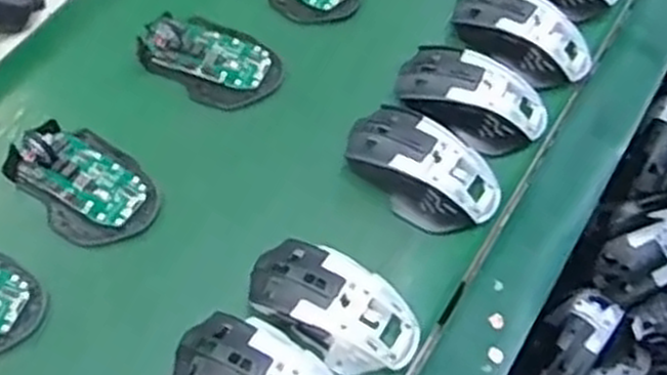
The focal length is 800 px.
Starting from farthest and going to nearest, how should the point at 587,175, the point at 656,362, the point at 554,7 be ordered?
the point at 656,362
the point at 554,7
the point at 587,175

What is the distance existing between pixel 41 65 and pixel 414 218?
1.056 ft

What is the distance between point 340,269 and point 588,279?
31.3cm

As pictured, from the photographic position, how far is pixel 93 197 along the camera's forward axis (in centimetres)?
56.9

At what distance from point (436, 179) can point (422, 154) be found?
0.068 feet

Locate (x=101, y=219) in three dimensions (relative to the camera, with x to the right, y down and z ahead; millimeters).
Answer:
(-163, 23, 560)

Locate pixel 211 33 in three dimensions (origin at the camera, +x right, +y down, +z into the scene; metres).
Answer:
(-0.099, -0.125, 0.649)

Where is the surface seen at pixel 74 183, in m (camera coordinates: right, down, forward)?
(-0.186, -0.003, 0.572)

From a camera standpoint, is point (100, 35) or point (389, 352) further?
point (100, 35)

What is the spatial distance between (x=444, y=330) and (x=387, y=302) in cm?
4.7

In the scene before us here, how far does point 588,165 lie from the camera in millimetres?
594

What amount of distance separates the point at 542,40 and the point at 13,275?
16.87 inches

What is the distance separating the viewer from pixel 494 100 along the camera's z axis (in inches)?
23.70

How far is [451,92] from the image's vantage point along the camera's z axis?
0.60m

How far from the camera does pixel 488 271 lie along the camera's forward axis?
562mm

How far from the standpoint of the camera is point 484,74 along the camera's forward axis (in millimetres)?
605

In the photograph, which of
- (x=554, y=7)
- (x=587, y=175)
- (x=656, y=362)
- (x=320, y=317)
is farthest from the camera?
(x=656, y=362)

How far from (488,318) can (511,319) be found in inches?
0.61

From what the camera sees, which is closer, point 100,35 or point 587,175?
point 587,175

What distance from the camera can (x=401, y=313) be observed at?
528mm

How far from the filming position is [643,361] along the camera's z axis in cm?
72.7

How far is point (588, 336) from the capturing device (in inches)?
27.23

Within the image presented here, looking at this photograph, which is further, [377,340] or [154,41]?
[154,41]
